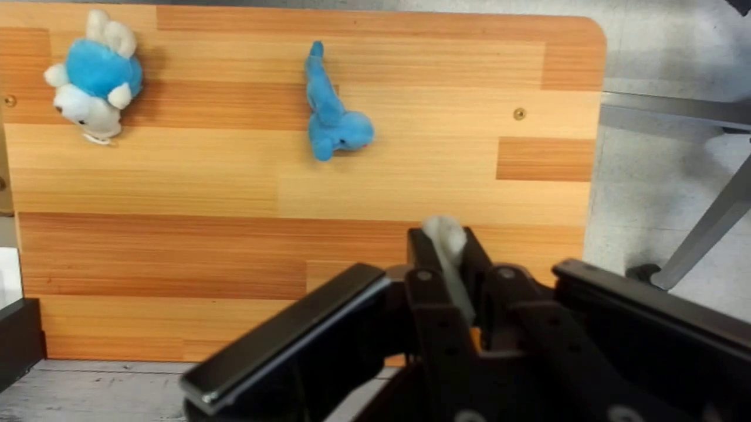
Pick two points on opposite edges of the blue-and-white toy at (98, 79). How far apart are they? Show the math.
Actual size ≈ 6.6 cm
Edge pixels: (69, 120), (133, 33)
Apparent size = √((133 - 69)² + (120 - 33)²) = 108 px
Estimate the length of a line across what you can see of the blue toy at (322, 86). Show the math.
Actual size ≈ 6.3 cm
Edge pixels: (309, 52), (346, 149)
Apparent size = √((346 - 309)² + (149 - 52)²) = 104 px
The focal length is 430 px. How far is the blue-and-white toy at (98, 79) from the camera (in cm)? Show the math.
Distance from the camera = focal length · actual size / apparent size = 430 · 6.6 / 108 = 26.3 cm
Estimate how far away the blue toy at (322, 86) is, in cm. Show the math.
Distance from the camera = focal length · actual size / apparent size = 430 · 6.3 / 104 = 26.0 cm
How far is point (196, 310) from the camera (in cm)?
32.8
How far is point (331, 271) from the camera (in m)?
0.323
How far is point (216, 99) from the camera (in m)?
0.298
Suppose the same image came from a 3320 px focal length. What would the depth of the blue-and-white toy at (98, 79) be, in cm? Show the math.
Distance from the camera = focal length · actual size / apparent size = 3320 · 6.6 / 108 = 202.9 cm
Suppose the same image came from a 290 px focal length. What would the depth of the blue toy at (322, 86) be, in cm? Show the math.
Distance from the camera = focal length · actual size / apparent size = 290 · 6.3 / 104 = 17.6 cm
